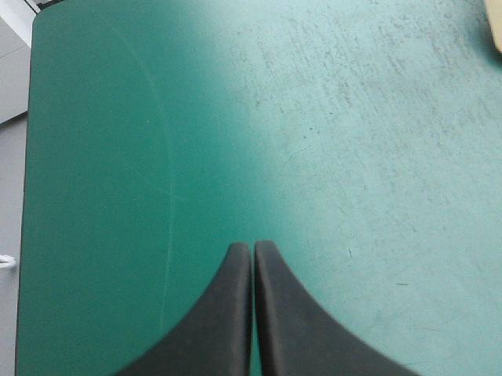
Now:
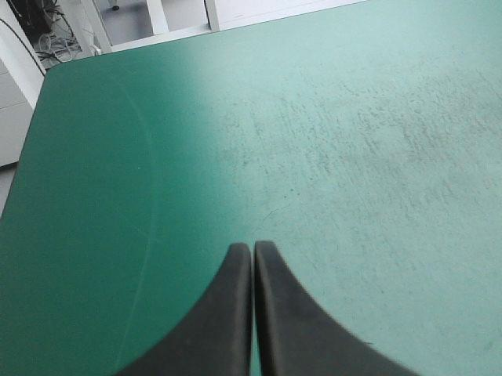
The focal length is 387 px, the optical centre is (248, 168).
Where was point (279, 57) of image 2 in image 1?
out of view
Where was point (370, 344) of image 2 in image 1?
[404, 285]
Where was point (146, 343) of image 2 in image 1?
[184, 300]
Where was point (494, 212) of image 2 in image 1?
out of view
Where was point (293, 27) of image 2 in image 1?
out of view
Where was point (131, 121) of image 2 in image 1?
[131, 67]
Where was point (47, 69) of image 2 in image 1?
[38, 4]
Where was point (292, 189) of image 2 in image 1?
[311, 128]
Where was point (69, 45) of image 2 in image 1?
out of view
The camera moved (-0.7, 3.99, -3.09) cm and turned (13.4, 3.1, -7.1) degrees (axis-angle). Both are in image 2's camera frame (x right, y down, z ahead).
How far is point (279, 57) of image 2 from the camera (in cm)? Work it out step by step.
In image 1: out of view, so can't triangulate
Depth ≈ 68.2 cm
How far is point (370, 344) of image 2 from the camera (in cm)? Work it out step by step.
In image 1: (404, 285)
Lens distortion: small
With the camera's turn undone = (404, 285) rotated by (-13.4, -3.1, 7.1) degrees = (373, 409)
Disparity in y = 409 − 344 = 65 px
Pixels from centre = 409 − 168 = 241 px
Depth = (focal length × move down − pixels from centre × move ahead) ÷ disparity = (387 × 3.99 − 241 × (-3.09)) ÷ 65 = (1544.13 − (-744.69)) ÷ 65 = 2288.82 ÷ 65 = 35.2 cm
